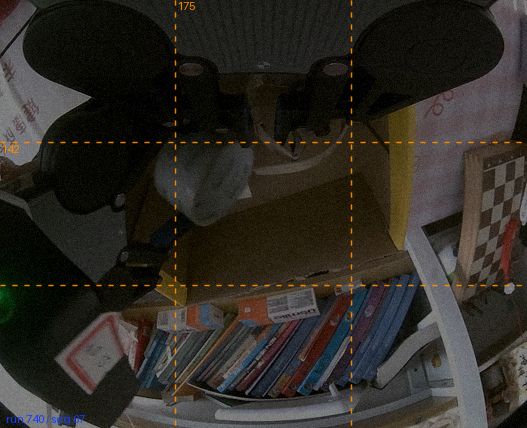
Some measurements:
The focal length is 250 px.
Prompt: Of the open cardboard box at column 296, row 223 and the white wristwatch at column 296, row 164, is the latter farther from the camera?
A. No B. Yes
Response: A.

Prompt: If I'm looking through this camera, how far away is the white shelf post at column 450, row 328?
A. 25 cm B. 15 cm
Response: A.

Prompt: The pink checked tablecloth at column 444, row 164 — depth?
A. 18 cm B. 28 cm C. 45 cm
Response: B.

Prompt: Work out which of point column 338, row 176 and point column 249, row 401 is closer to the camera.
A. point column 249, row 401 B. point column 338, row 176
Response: B.

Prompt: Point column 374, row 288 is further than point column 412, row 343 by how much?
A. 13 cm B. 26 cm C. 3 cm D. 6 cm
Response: A.

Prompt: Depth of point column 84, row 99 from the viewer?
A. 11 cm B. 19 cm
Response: B.

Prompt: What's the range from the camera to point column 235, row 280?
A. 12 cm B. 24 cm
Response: B.

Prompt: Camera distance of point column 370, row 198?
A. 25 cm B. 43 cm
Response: A.

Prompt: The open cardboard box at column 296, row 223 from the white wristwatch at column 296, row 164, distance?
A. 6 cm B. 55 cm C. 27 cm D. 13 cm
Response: D.

